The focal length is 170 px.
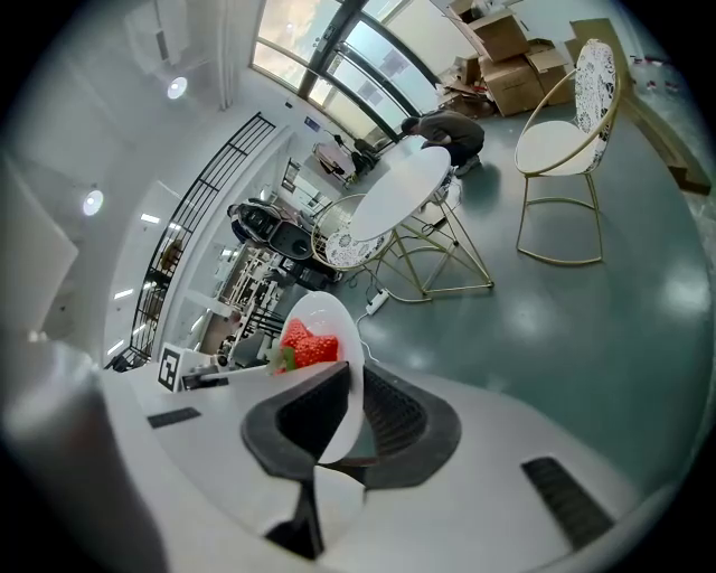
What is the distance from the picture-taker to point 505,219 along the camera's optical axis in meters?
0.81

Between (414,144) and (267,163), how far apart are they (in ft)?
13.12

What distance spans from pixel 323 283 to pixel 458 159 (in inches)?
79.90

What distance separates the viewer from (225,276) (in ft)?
11.77

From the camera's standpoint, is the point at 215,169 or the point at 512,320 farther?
the point at 215,169

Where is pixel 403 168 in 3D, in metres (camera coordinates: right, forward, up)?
(0.197, 0.641, 0.499)

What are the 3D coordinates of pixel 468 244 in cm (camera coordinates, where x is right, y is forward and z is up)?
(70.5, 95.8, 24.8)

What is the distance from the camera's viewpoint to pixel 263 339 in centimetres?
174.0

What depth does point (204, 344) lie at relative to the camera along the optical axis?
446.8 cm

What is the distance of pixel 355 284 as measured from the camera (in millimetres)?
1761

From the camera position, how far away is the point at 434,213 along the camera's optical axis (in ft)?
4.38

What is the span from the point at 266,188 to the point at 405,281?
623.3 centimetres

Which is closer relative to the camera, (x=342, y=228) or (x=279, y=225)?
(x=342, y=228)

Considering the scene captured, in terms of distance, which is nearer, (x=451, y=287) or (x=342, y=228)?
(x=451, y=287)

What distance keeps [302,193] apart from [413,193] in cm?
679.6

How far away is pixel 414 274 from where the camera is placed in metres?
0.89

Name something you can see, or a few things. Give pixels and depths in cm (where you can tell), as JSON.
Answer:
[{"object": "table", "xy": [402, 194], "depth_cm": 53.7}, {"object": "strawberries", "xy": [308, 344]}]

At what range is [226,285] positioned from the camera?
12.827ft
